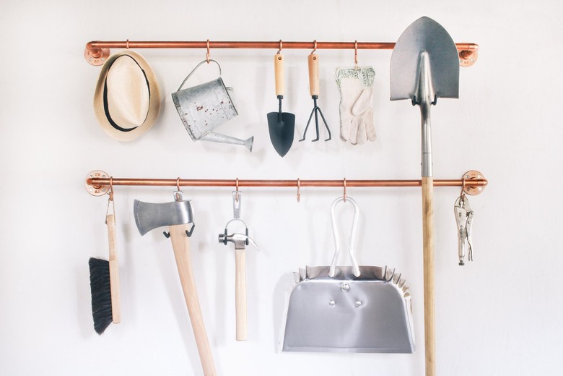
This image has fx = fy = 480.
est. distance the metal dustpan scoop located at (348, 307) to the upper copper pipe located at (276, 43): 0.85 m.
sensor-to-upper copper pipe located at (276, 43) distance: 1.48 m.
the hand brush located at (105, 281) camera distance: 1.54 m.
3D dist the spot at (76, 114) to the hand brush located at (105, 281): 0.56 m.
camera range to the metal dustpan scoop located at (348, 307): 1.51 m.
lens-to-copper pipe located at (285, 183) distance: 1.49 m.
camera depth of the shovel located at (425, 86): 1.40 m.
